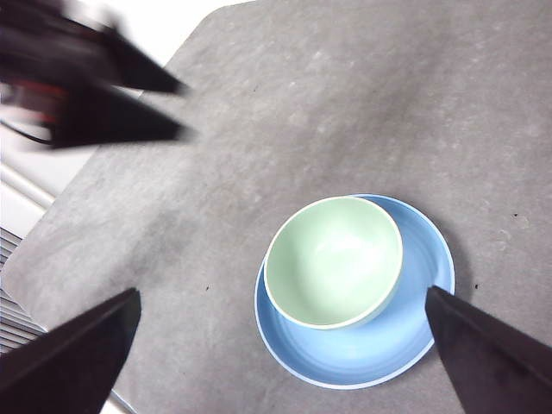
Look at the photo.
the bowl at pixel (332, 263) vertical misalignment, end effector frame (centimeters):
down 14
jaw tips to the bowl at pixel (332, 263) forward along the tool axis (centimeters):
26
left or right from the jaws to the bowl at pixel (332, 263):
right
